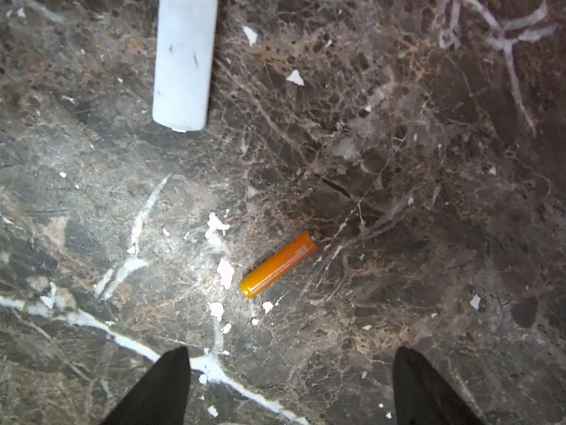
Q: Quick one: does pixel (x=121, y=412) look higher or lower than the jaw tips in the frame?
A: lower
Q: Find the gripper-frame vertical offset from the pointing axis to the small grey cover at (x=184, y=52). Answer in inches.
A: 3.0 up
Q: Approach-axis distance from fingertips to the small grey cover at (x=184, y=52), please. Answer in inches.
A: 3.6
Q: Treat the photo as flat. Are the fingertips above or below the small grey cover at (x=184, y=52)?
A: below
